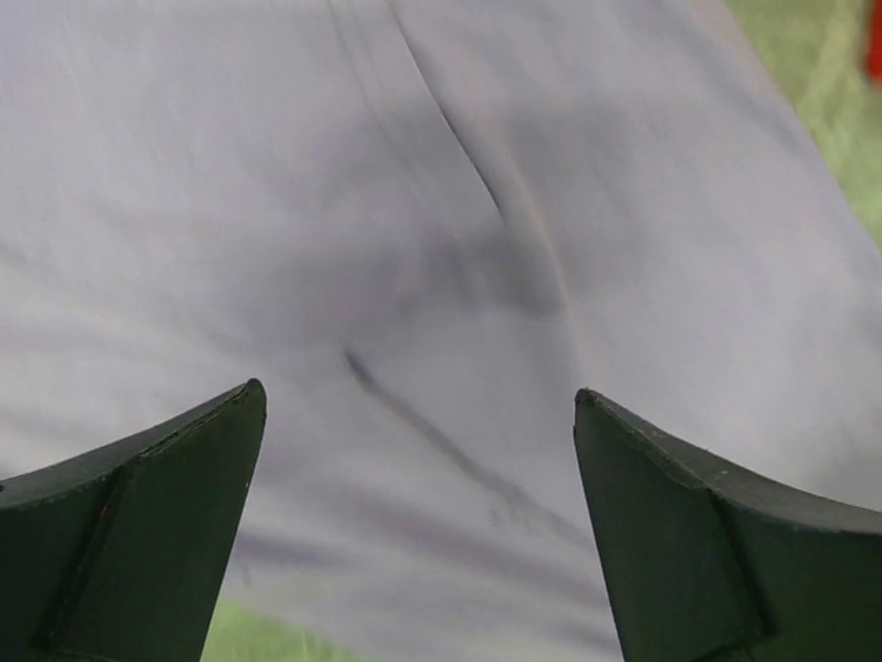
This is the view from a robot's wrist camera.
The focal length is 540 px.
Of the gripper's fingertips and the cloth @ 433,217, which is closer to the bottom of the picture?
the gripper's fingertips

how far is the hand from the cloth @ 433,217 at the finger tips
around 0.086 metres

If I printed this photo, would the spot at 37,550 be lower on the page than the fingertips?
yes

